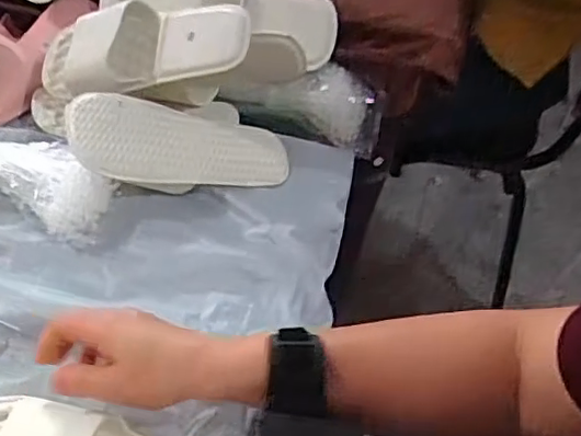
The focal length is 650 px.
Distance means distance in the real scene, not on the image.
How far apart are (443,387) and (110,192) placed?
0.353 m

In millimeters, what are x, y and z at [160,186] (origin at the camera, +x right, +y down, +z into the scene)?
(-133, -31, 642)

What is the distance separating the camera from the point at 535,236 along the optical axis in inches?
72.22

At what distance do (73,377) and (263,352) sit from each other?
0.439 ft

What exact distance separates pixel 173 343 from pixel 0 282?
0.229 meters

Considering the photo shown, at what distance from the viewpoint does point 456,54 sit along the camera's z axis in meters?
0.730

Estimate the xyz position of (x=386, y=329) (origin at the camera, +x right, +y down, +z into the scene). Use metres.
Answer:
(0.062, 0.078, 0.456)

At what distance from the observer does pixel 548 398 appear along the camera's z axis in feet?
1.457

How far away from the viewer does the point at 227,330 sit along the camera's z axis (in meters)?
0.564

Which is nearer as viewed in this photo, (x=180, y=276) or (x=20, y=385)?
(x=20, y=385)

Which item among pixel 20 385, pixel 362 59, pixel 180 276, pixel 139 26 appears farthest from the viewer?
pixel 362 59

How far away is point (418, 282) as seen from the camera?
1715mm

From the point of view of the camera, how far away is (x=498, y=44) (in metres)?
1.110

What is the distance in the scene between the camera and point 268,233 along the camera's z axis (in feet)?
2.078

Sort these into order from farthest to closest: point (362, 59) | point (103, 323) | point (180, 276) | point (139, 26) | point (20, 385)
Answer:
point (362, 59), point (139, 26), point (180, 276), point (20, 385), point (103, 323)

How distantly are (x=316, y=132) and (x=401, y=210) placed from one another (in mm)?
998

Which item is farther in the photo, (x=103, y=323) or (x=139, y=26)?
(x=139, y=26)

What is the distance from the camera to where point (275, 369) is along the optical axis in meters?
0.422

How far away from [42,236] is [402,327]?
349 millimetres

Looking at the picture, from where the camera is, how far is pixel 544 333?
45.3cm

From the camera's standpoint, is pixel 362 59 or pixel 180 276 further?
pixel 362 59

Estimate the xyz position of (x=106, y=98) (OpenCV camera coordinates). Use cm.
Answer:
(-18.4, -11.8, 62.8)

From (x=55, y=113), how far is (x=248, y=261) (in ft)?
0.982
